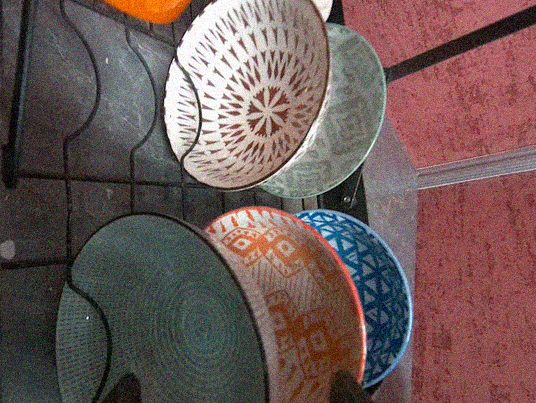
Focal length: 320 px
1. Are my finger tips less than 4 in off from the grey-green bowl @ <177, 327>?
Yes.
